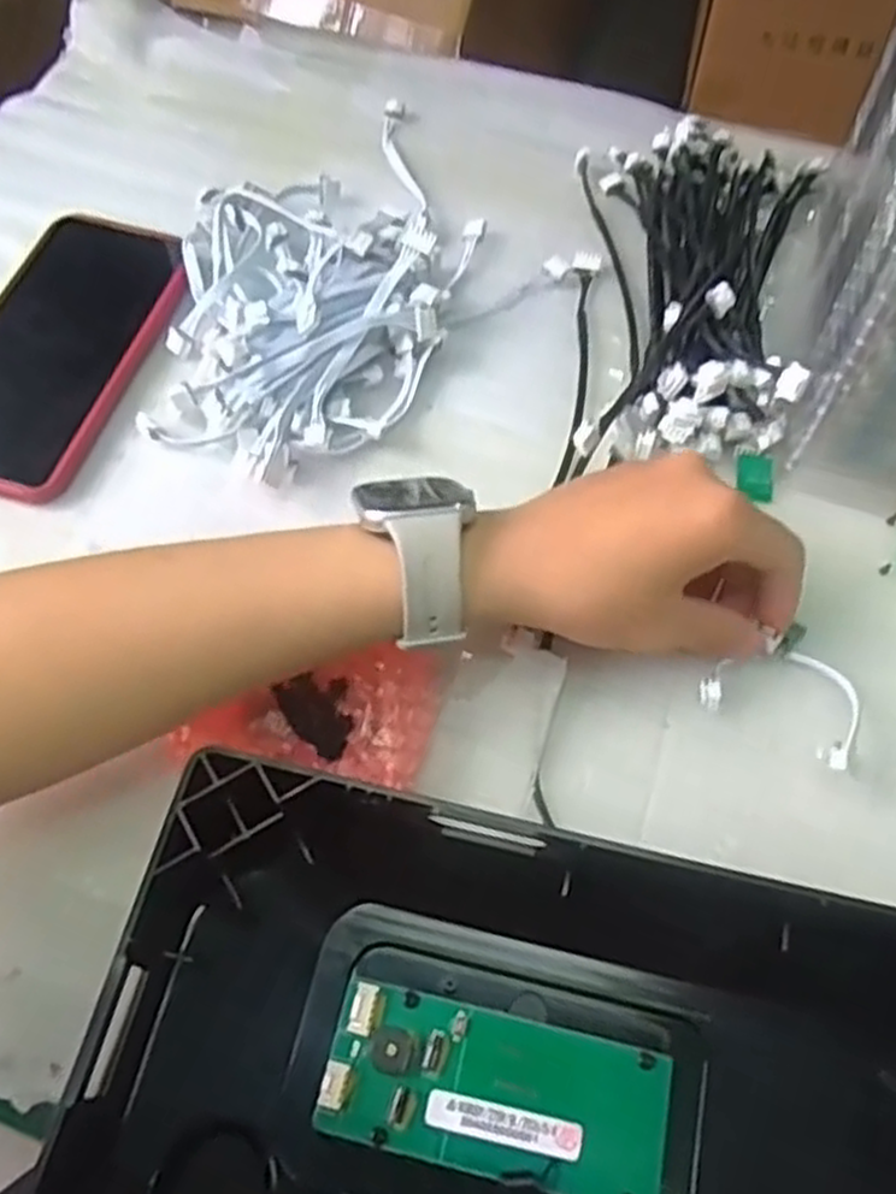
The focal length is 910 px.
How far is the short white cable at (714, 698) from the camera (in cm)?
35.8
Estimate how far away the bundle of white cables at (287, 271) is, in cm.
45.3
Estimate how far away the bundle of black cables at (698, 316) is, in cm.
45.9
